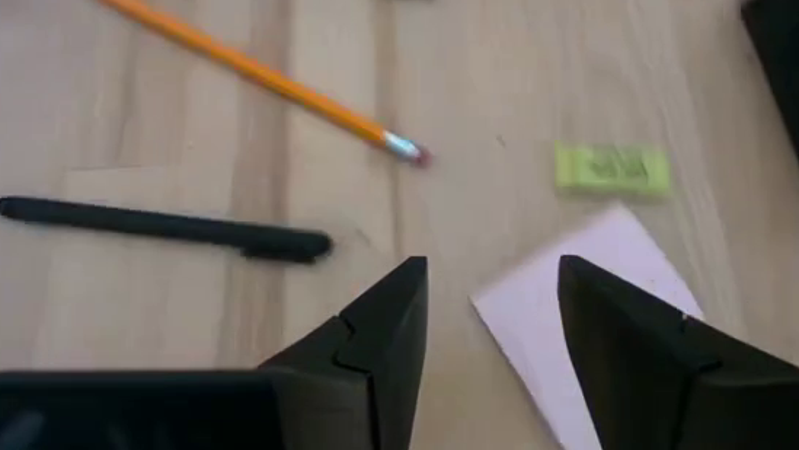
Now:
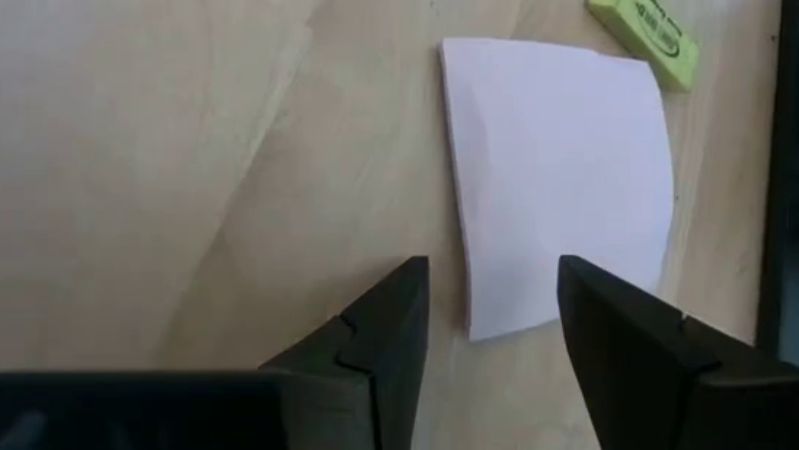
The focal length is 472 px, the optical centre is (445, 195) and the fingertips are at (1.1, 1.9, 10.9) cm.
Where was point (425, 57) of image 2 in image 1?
[469, 311]
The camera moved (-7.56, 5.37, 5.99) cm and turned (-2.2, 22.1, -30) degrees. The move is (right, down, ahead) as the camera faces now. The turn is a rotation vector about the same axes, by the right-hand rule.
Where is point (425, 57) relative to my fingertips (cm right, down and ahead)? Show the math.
In image 1: (469, 311)
Lens distortion: small
With the camera's turn undone = (469, 311) rotated by (2.2, -22.1, 30) degrees = (227, 248)
Parallax in x = 227 - 425 = -198 px
Pixels from centre = 227 - 445 = -218 px
Depth = (focal length × move right - pixels from centre × move ahead) / parallax = (472 × (-7.56) - (-218) × 5.99) / (-198) = (-3568.32 - (-1305.82)) / (-198) = -2262.5 / (-198) = 11.4 cm
Right of the camera = (x - centre x) × depth / focal length = (425 - 445) × 11.4 / 472 = -0.5 cm
Down from the camera = (y - centre y) × depth / focal length = (57 - 195) × 11.4 / 472 = -3.3 cm
Offset = (right, down, depth) - fingertips = (-0.5, -3.3, 11.4) - (1.1, 1.9, 10.9) = (-1.6, -5.2, 0.5) cm
Between the fingers? no
